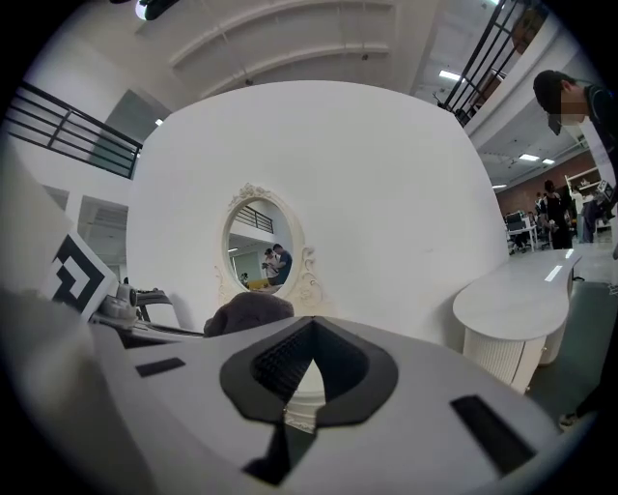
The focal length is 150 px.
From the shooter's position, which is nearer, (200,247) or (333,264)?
(333,264)

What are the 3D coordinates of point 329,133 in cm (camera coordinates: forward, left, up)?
(78.1, -11.0, 70.1)

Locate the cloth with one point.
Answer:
(246, 312)

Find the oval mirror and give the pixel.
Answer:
(258, 258)

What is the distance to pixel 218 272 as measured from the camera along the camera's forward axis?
81.2 cm

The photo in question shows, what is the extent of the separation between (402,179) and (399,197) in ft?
0.392

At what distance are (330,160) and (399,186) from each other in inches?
16.36

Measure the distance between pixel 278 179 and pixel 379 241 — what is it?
0.664 meters

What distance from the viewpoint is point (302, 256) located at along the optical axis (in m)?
0.735

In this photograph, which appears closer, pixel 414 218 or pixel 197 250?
pixel 414 218

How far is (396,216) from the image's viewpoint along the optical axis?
2.345ft

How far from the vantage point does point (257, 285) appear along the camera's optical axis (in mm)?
801

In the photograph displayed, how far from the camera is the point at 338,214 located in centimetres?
75.9

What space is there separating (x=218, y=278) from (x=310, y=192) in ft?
2.500

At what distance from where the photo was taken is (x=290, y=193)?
795mm

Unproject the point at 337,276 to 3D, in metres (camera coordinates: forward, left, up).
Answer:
(0.746, -0.132, -0.161)

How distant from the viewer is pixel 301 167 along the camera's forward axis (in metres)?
0.791

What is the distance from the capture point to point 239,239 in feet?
2.740

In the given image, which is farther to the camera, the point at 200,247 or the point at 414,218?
the point at 200,247
